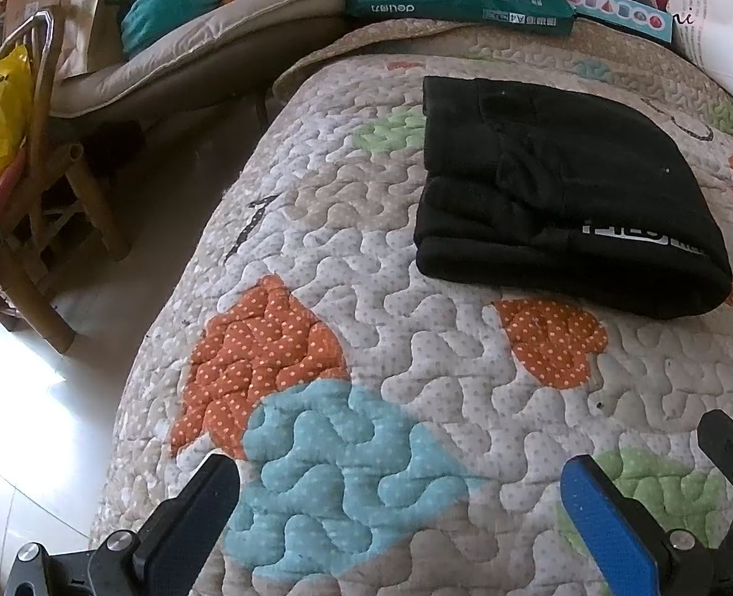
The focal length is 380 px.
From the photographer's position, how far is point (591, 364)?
6.28 inches

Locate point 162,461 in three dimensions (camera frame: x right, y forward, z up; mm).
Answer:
(-98, 149, -72)

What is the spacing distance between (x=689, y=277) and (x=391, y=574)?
0.19m

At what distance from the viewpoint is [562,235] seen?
0.519 feet

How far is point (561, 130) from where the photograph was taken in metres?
0.20

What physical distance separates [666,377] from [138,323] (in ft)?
2.49

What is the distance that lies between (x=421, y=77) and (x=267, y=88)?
1.262 ft

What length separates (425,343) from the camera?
6.62 inches

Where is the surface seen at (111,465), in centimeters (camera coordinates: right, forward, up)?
(-16.3, 18.3, -9.7)

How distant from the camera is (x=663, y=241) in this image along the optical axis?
141 millimetres

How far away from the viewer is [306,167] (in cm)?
27.0

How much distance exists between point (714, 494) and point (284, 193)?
312 millimetres

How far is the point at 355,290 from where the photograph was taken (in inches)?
7.42

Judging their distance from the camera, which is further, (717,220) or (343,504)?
(717,220)

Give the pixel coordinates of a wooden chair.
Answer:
[49, 188]

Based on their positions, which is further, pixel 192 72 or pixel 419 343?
pixel 192 72

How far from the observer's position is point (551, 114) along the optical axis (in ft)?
0.69

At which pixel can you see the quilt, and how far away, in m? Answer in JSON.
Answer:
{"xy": [434, 375], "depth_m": 0.159}

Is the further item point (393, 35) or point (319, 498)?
point (393, 35)
